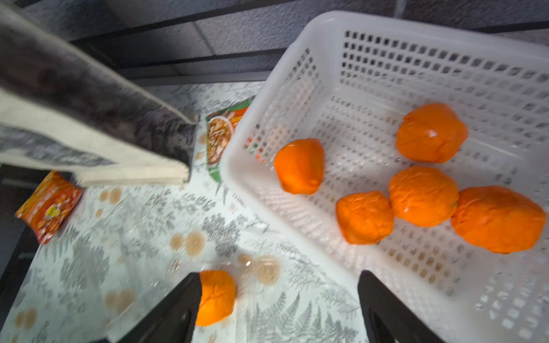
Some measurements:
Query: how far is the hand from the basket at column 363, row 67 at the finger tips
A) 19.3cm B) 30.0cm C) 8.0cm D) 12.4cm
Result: B
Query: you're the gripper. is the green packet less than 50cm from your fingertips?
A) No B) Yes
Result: B
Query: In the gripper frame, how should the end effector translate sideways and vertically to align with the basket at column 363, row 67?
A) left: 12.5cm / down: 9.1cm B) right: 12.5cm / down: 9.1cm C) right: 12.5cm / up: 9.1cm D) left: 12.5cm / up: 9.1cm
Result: C
